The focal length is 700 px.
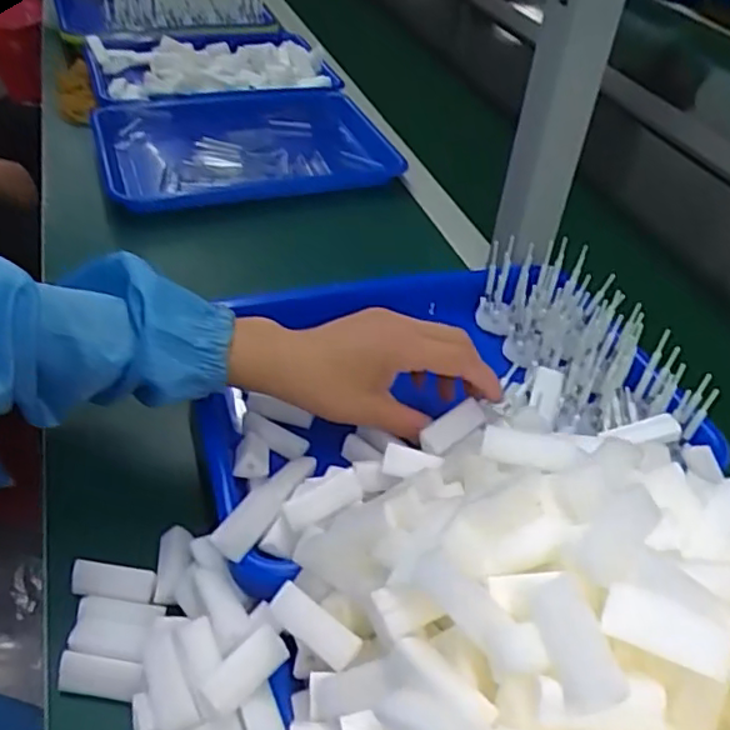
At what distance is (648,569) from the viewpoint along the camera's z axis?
10.98 inches

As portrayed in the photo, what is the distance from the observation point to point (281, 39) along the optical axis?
3.589ft

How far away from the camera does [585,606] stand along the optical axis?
274mm

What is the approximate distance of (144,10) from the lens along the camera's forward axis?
1.133 m

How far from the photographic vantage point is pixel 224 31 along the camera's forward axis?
109.4 cm

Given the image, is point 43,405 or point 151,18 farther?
point 151,18

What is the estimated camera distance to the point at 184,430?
1.656 feet

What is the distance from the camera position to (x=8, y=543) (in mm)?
1063

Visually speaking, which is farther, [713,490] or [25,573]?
[25,573]

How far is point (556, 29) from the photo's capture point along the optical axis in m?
0.537

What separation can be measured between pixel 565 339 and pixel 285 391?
0.240 m

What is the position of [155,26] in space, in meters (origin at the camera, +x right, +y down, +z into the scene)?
(-0.336, -0.543, 1.131)

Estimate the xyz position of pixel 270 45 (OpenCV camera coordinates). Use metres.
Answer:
(-0.147, -0.498, 1.099)

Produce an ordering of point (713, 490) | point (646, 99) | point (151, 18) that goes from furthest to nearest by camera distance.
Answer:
point (646, 99)
point (151, 18)
point (713, 490)

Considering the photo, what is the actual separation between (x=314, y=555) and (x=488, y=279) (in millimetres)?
309

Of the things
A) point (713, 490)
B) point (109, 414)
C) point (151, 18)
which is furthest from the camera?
point (151, 18)

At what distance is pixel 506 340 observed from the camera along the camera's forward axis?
56.6cm

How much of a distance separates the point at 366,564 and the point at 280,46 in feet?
3.135

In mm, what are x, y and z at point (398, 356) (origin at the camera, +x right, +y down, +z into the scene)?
(20, -5, 433)

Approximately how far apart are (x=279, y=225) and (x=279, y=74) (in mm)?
358

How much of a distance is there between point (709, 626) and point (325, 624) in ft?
0.533

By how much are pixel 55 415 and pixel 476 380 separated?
0.260 metres

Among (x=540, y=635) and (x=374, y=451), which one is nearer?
(x=540, y=635)
